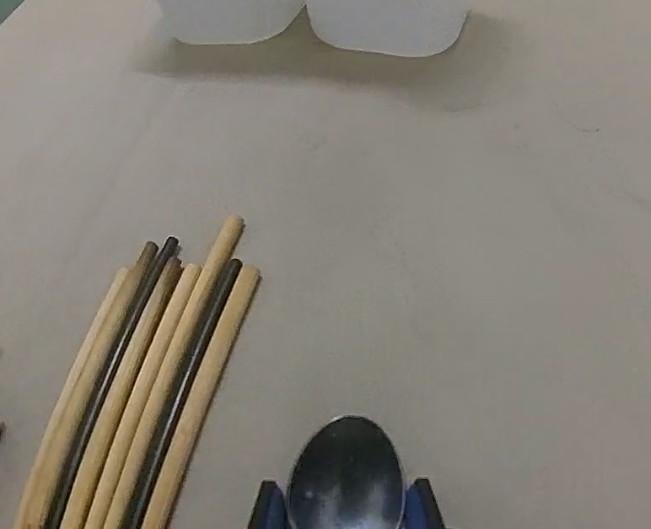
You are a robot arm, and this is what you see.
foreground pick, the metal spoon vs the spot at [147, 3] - The metal spoon.
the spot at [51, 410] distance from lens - 127 mm.
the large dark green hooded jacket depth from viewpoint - Not in the image.
